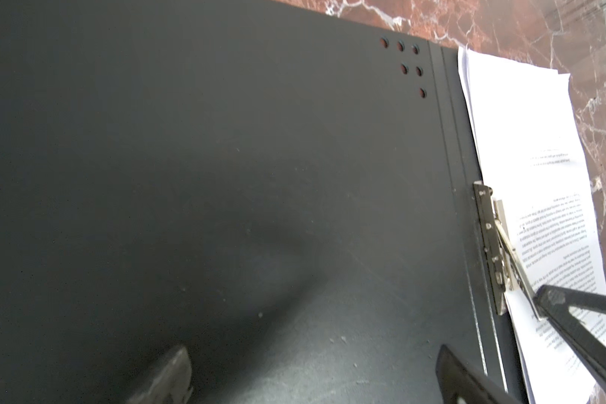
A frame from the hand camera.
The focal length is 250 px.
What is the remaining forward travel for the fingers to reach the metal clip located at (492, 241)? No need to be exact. I'd say 11 centimetres.
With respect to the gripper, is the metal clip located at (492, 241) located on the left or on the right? From what I can see, right.
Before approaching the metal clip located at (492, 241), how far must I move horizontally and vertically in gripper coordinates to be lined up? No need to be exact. Move the gripper 15 centimetres right and 2 centimetres down.
